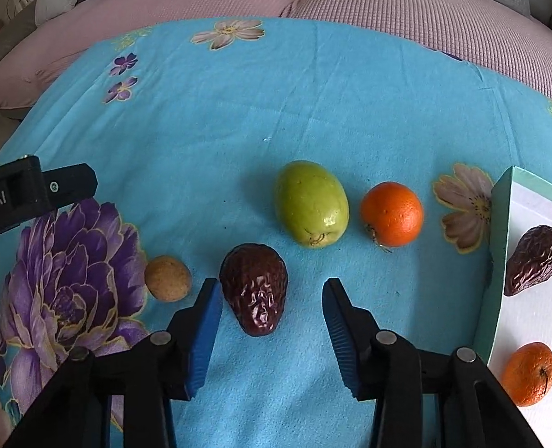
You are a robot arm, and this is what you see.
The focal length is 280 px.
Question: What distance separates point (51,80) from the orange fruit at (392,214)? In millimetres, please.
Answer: About 895 millimetres, straight-line.

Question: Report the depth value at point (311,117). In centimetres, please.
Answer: About 20.0 centimetres from the camera.

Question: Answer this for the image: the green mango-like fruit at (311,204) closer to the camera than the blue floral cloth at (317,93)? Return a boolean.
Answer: True

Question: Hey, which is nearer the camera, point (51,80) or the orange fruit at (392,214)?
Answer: The orange fruit at (392,214) is closer to the camera.

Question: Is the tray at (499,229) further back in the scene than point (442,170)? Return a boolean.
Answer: False

